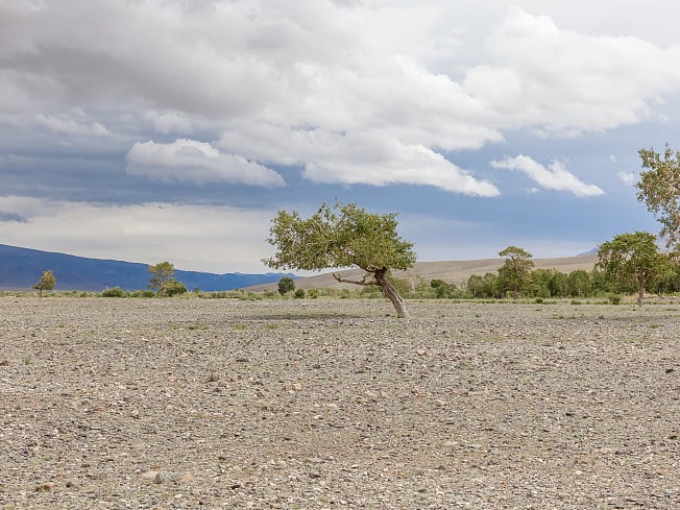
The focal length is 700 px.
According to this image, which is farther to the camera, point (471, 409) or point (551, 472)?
point (471, 409)

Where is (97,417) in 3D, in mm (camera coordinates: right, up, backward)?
(-4033, -2709, -11686)

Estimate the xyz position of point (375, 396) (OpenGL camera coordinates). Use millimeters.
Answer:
(680, -2677, -13170)

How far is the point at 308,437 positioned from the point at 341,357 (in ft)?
25.6

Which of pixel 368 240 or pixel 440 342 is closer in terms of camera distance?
pixel 440 342

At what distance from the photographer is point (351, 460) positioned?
9.29 m

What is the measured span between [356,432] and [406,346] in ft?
32.3

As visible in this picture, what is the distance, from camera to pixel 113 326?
93.0ft

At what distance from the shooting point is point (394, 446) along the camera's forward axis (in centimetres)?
991

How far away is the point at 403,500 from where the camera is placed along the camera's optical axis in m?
7.61

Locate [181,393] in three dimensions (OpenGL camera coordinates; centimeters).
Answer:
(-308, -270, -1366)

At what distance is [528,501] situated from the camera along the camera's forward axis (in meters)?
7.54

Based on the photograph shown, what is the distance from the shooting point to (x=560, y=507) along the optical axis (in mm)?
7340

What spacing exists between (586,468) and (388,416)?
3.73m

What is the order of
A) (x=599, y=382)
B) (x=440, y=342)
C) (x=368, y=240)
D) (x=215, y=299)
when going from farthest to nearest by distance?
(x=215, y=299), (x=368, y=240), (x=440, y=342), (x=599, y=382)

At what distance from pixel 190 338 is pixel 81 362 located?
5.62 meters

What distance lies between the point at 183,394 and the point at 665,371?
34.9 ft

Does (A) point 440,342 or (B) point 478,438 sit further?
(A) point 440,342

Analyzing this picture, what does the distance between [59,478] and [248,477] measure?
2.29 meters

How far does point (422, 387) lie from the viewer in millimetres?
14109

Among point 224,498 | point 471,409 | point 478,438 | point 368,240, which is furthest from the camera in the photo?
point 368,240

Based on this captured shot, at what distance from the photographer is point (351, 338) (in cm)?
2319

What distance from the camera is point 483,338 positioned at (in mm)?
23048
